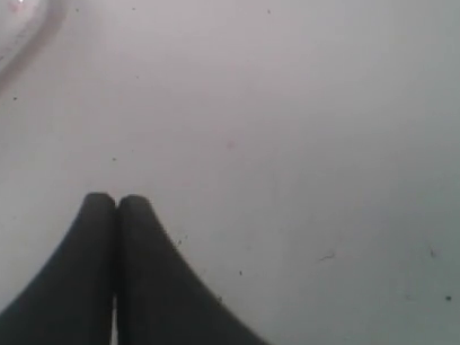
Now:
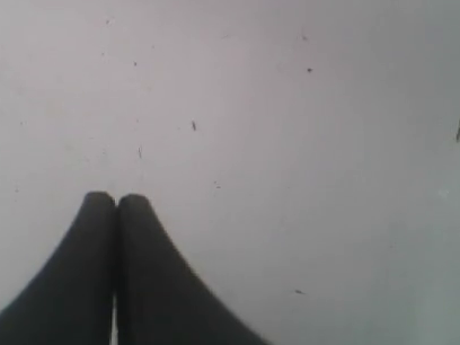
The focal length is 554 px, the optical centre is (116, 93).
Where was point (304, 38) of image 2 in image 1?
[431, 256]
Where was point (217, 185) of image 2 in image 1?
out of view
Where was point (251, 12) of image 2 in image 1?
[357, 225]
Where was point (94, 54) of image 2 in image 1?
hidden
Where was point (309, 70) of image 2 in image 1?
[446, 299]
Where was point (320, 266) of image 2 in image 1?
out of view
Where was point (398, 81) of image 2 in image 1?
out of view
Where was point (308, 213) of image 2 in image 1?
out of view
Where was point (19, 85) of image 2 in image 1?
hidden
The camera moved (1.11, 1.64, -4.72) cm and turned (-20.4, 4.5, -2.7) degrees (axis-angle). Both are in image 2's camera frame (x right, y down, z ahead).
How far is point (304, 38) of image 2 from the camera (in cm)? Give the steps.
Same point in image 1: (431, 256)
Lens distortion: small
Without the rotation = (431, 256) rotated by (20.4, -4.5, 2.7) degrees = (361, 64)
Parallax in x = 361 − 304 = 57 px
Pixels from centre = 361 − 116 = 245 px
Depth = (focal length × move right − pixels from centre × move ahead) ÷ parallax = (554 × 1.11 − 245 × (-4.72)) ÷ 57 = (614.94 − (-1156.4)) ÷ 57 = 1771.34 ÷ 57 = 31.1 cm
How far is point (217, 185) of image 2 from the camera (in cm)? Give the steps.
Same point in image 1: out of view, so can't triangulate
Depth ≈ 30.9 cm
